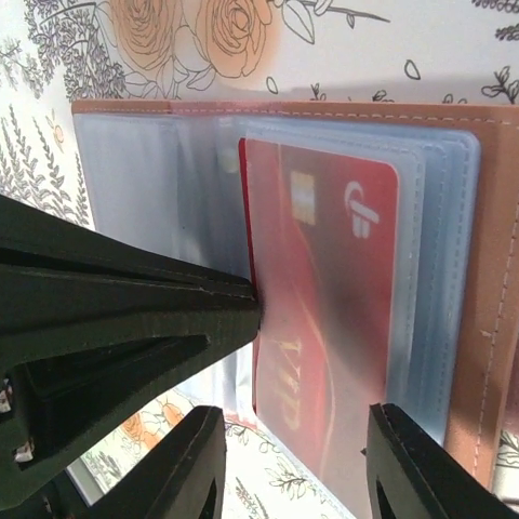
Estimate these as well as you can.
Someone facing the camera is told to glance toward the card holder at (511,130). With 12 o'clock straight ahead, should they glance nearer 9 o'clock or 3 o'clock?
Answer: 9 o'clock
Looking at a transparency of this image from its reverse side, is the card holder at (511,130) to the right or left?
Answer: Left
